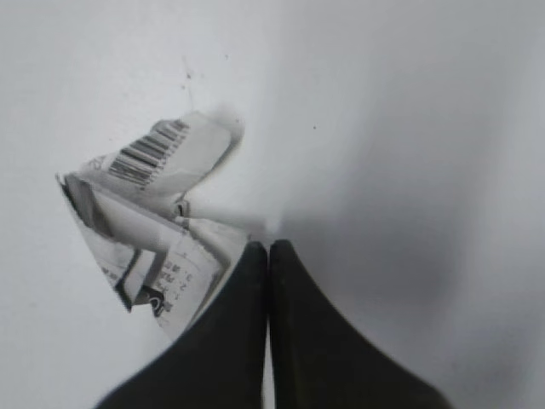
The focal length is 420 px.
From where the fingers are now, what move reaches the crumpled waste paper at (146, 221)? Give all three directions. Reply in plain English.
It needs 1.7 inches left, 0.0 inches up and 1.3 inches forward.

